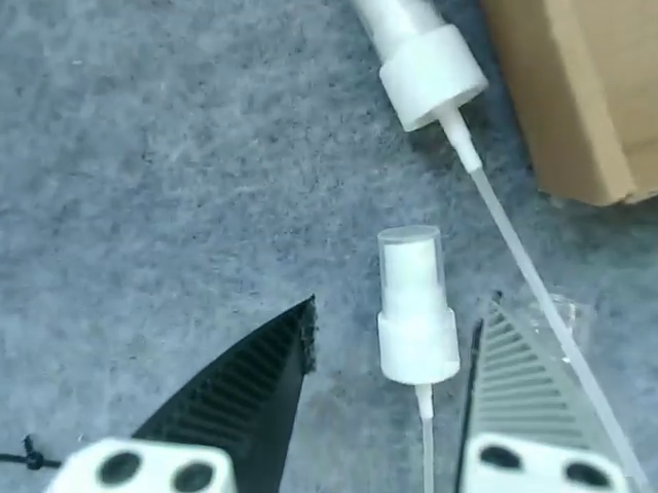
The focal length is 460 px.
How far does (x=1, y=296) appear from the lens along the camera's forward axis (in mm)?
158

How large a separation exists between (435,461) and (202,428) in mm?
96

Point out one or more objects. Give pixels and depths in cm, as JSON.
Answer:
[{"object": "cardboard box", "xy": [586, 92], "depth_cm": 8.6}]

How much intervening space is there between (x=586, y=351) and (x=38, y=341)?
17.8 cm

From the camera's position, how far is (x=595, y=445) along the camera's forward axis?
0.257 ft

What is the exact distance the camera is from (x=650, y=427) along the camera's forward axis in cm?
14.4

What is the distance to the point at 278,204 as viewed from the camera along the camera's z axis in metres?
0.140

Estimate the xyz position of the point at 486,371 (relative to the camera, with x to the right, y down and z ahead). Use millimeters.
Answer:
(33, 27, 99)

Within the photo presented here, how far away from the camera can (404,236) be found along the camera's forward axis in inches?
5.00

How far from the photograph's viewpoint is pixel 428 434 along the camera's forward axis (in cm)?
15.2

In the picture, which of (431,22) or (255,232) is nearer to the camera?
(431,22)

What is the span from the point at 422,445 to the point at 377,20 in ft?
0.420

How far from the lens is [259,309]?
14.8cm

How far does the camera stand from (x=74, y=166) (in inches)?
5.69

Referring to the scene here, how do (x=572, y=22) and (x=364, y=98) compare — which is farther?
(x=364, y=98)

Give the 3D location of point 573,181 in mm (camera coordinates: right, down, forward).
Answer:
(54, -14, 103)

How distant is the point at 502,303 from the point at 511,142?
0.155 ft

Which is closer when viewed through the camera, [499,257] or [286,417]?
[286,417]
